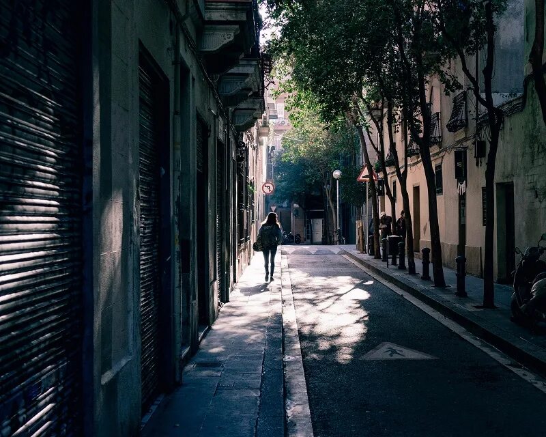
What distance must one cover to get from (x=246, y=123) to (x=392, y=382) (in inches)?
424

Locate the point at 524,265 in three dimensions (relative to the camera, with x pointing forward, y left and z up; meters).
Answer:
(9.80, -3.88, -0.73)

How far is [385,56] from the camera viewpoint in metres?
18.0

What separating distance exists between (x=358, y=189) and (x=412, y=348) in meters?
30.1

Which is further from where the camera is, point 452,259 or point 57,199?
point 452,259

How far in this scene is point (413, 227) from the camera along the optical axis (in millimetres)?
26984

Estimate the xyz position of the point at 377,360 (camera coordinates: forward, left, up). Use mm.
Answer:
(7930, -1306, -1774)

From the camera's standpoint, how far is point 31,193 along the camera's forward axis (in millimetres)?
2998

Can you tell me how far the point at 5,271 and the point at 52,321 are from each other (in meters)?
0.68

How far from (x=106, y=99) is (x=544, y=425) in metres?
4.35

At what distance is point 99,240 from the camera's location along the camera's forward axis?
385 cm

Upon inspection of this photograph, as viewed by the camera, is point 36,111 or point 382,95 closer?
point 36,111

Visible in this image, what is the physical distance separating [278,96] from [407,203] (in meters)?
7.81

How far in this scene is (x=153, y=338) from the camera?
20.1 ft

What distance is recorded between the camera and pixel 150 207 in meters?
6.04

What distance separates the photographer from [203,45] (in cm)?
873

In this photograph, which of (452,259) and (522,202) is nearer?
(522,202)

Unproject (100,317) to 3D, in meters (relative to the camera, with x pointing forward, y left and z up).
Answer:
(3.88, 1.05, -0.60)

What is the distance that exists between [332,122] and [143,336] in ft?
53.2

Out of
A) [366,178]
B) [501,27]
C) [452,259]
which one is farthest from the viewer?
[366,178]

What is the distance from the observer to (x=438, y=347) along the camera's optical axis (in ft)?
28.9

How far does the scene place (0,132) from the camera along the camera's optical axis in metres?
2.63

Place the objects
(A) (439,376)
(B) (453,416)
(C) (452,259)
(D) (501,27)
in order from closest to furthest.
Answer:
(B) (453,416), (A) (439,376), (D) (501,27), (C) (452,259)
